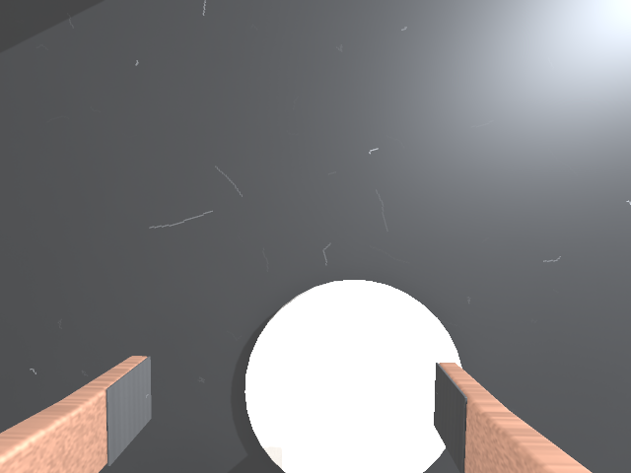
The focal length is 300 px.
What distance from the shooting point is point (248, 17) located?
126 millimetres

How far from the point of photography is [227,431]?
13.1cm

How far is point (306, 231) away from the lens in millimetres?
128

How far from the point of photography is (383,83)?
126mm

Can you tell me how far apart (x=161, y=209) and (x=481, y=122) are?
14.3 cm

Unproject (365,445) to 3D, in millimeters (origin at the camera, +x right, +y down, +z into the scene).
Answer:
(21, 90, 127)

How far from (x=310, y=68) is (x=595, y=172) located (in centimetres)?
13.1

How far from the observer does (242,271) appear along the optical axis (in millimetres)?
129

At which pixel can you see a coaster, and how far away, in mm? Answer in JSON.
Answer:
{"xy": [348, 381], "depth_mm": 126}

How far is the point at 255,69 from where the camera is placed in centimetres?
12.6

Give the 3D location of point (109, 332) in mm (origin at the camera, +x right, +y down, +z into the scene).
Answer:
(-90, 42, 130)

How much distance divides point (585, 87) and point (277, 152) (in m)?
0.134

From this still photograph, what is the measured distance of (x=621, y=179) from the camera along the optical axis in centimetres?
12.8

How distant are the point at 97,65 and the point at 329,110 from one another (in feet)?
0.332

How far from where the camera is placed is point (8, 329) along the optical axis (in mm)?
130
